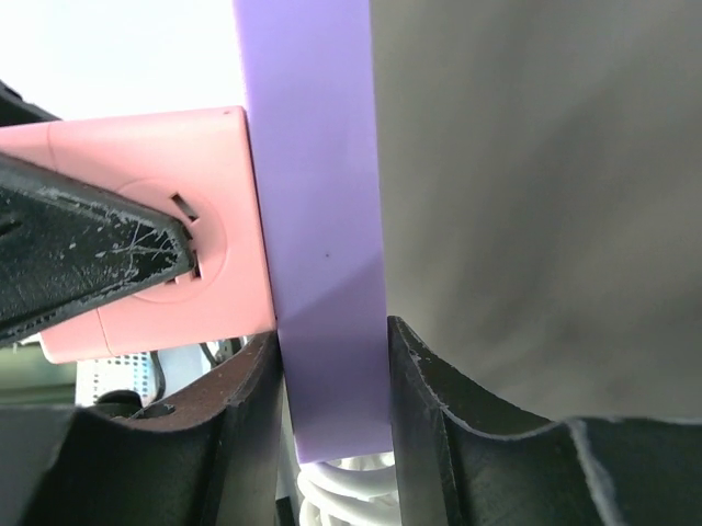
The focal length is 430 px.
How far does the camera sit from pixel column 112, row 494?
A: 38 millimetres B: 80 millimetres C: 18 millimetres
A
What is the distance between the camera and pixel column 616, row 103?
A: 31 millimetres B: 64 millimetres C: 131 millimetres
C
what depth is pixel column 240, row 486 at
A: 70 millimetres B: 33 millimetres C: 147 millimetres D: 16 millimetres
A
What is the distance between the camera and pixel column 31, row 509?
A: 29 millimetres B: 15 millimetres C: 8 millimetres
A
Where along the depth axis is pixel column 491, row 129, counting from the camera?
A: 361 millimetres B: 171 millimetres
B
